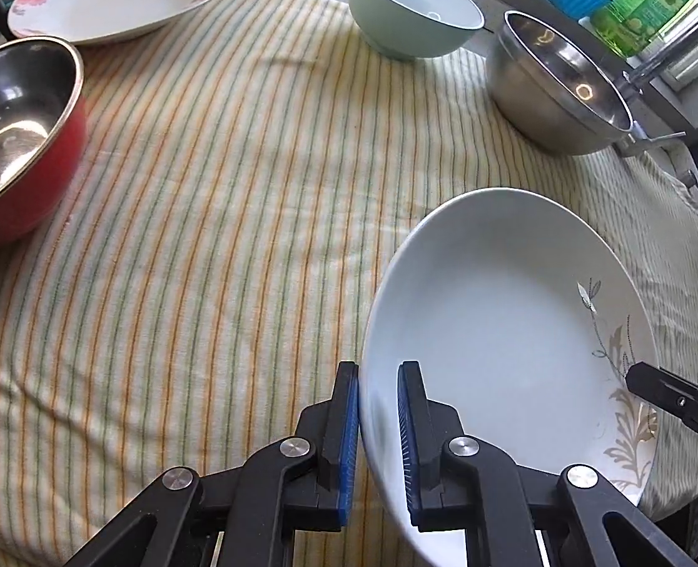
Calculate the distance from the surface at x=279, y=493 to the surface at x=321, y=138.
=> 7 inches
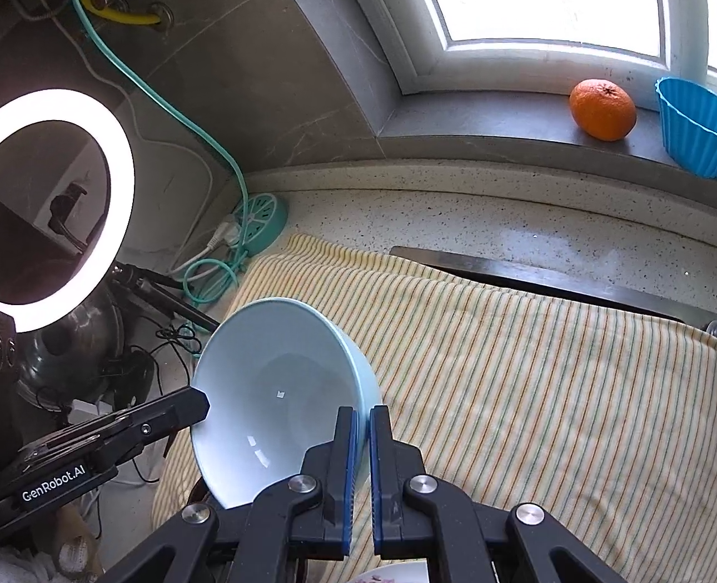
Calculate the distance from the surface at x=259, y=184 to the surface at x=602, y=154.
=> 21 inches
